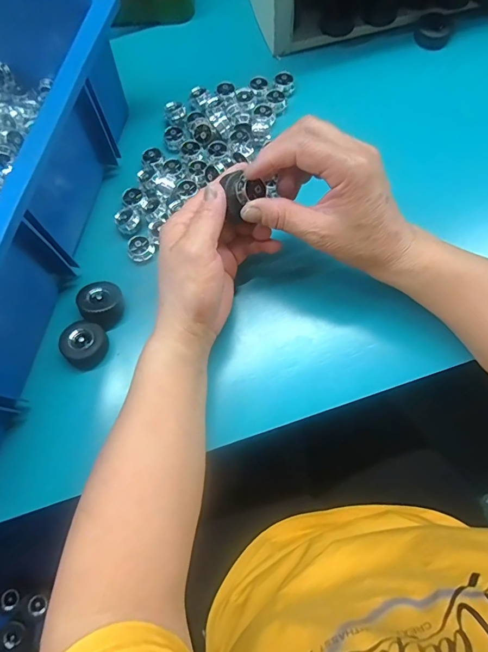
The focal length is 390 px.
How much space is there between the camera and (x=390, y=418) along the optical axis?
1.768 feet

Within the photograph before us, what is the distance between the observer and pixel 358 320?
0.349m

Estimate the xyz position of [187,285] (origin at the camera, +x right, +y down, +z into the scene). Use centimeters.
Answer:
(-3.8, -2.7, 26.3)

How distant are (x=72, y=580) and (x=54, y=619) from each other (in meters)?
0.024

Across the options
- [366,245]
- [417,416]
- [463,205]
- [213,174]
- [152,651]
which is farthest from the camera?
[463,205]

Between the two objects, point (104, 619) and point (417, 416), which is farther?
point (417, 416)

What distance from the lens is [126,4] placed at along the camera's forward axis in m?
0.449

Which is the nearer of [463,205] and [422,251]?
[422,251]

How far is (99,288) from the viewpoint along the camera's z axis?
33.9 cm

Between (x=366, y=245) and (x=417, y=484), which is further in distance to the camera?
(x=417, y=484)

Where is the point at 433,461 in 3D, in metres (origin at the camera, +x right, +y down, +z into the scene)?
(0.239, 0.171, 0.491)

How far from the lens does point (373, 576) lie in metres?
0.301

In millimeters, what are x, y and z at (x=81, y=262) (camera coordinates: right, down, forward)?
(-154, -60, 368)

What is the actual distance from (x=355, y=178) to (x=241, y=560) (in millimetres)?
409

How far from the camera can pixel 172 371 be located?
0.270 metres

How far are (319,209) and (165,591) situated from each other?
27.7 centimetres

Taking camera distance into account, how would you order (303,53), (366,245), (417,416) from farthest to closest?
(417,416) → (303,53) → (366,245)

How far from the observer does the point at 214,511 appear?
0.501 metres

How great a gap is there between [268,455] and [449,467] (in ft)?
0.757

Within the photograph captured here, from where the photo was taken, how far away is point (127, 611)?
0.232 meters

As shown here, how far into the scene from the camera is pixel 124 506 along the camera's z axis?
0.242 m

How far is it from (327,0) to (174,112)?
0.220 meters

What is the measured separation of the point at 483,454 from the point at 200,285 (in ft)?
1.469
